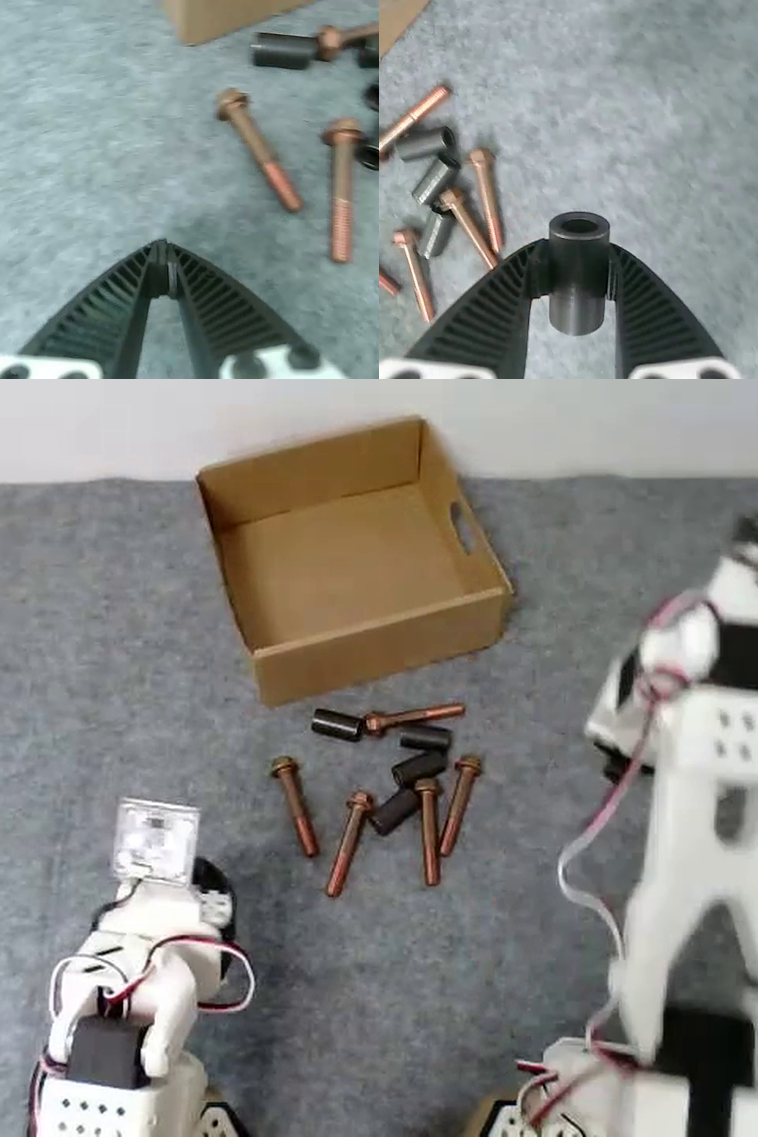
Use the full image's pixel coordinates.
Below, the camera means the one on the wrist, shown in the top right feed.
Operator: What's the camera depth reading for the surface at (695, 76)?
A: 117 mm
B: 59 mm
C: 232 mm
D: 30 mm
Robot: C
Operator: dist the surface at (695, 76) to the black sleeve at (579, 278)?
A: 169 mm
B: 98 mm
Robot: A
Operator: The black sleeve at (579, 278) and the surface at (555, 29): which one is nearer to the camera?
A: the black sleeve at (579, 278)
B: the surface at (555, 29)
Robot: A
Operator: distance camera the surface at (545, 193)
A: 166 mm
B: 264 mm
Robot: B
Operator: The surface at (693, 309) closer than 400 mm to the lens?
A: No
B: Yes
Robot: B
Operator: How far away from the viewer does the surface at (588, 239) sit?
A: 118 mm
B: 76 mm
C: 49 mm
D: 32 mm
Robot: A
